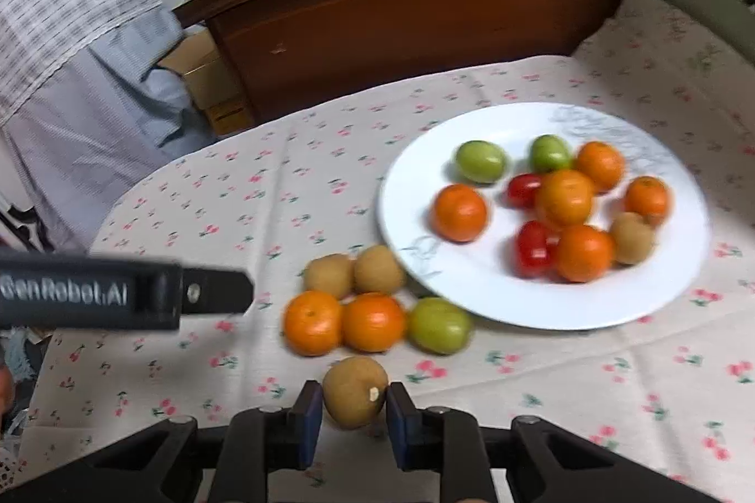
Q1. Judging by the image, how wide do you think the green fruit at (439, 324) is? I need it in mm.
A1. 31 millimetres

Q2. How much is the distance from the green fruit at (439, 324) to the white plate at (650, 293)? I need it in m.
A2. 0.106 metres

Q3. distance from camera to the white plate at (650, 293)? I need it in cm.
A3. 15.8 centimetres

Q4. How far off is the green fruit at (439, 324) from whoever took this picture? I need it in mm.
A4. 180 millimetres

